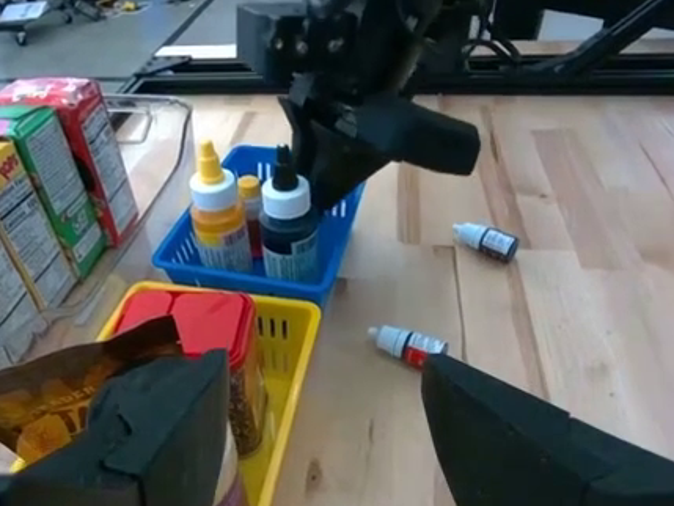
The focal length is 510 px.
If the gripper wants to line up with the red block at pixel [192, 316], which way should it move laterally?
left

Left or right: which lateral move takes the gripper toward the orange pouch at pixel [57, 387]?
left

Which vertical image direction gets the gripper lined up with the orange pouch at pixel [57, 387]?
down

